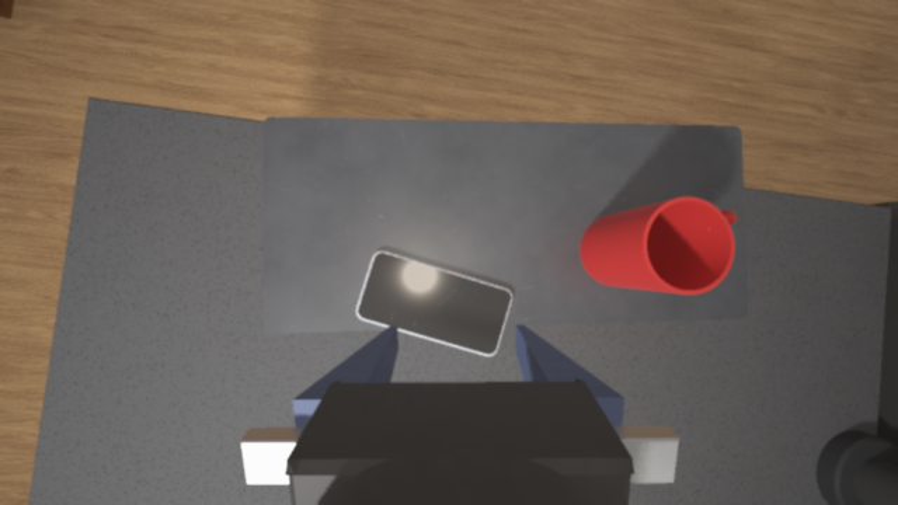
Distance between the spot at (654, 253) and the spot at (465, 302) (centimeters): 20
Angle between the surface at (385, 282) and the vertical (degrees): 90
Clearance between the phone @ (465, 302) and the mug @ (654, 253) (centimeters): 8
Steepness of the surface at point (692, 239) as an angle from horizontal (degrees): 90
